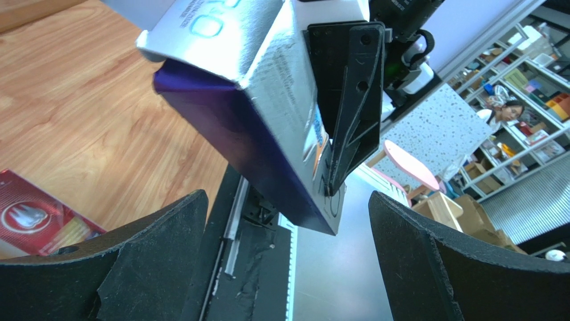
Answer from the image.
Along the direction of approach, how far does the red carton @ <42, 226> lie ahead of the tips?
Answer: 0.044 m.
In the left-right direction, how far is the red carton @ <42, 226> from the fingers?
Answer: Left by 0.233 m.
